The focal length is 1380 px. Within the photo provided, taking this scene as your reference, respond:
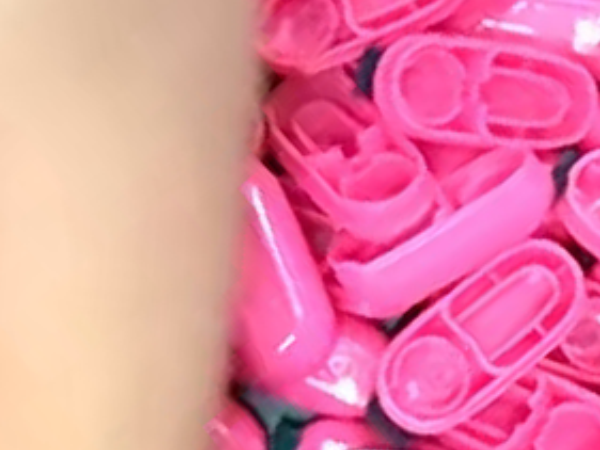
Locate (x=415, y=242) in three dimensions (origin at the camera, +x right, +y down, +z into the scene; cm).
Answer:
(1.6, 0.2, 19.7)

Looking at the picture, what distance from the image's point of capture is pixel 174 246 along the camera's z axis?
6.14 inches

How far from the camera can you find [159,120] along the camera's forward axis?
154 mm

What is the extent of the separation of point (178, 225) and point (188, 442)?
2.5cm

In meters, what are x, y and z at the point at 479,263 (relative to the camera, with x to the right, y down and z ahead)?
(0.026, 0.006, 0.198)

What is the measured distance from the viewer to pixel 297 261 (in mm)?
200

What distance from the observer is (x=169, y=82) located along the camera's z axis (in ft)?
0.512

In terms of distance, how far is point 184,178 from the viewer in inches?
6.24

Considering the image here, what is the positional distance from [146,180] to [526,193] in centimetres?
6.6

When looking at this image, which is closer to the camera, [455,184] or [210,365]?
[210,365]

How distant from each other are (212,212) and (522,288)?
0.192 ft

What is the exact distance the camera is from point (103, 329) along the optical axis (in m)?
0.149

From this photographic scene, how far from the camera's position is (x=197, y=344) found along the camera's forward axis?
0.525 feet

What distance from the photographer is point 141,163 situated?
152 mm

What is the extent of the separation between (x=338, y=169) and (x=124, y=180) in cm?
5.6

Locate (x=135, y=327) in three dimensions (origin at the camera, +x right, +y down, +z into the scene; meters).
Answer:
(-0.018, 0.011, 0.152)

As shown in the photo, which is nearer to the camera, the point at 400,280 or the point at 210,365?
the point at 210,365

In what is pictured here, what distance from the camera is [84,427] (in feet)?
0.490

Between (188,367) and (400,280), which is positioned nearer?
(188,367)

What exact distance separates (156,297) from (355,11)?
2.71 inches

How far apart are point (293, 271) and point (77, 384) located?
5.7 centimetres
